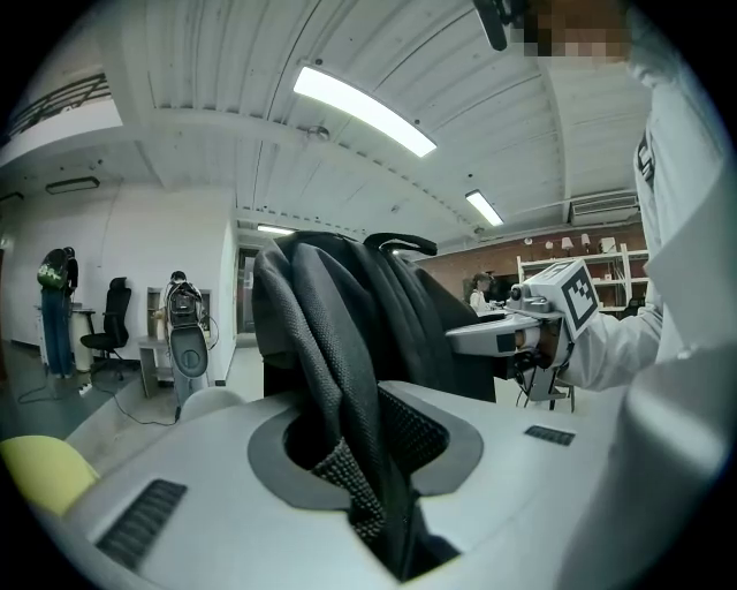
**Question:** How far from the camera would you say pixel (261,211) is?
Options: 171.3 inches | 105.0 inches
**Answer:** 105.0 inches

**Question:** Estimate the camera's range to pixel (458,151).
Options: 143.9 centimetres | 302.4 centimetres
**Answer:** 143.9 centimetres

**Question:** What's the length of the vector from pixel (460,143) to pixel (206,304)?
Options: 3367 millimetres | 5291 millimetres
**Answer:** 3367 millimetres

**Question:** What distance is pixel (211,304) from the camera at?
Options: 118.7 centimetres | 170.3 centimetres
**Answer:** 170.3 centimetres

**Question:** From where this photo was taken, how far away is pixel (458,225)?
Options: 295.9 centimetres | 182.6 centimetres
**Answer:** 295.9 centimetres

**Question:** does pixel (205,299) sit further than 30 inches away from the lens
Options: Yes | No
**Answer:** Yes

